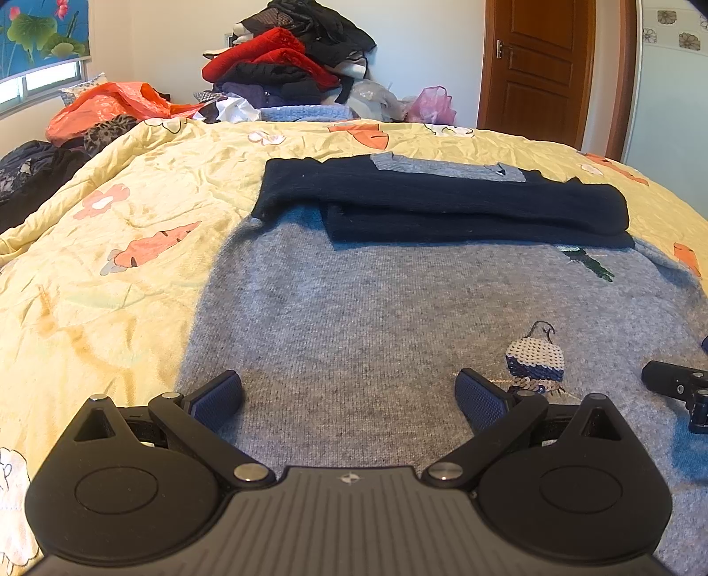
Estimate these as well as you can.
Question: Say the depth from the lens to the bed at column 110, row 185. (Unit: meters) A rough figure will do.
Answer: 0.36 meters.

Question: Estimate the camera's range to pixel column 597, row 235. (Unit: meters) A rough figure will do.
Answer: 0.25 meters.

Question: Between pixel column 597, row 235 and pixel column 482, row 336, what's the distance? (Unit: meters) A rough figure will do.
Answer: 0.21 meters.

